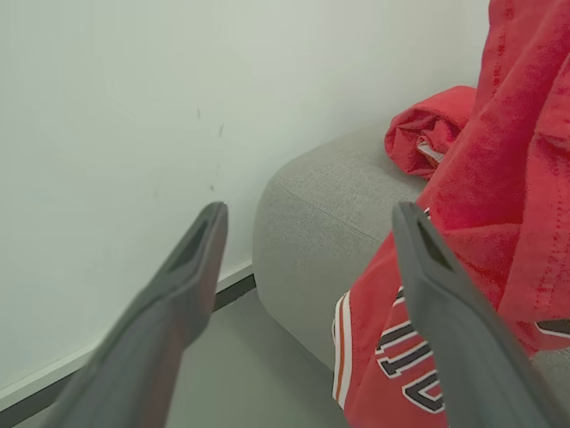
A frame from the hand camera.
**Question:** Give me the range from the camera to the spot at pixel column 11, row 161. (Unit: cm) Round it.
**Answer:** 51

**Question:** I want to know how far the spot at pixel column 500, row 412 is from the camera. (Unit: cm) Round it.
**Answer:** 7

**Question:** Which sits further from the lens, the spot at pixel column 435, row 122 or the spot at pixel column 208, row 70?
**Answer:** spot at pixel column 208, row 70

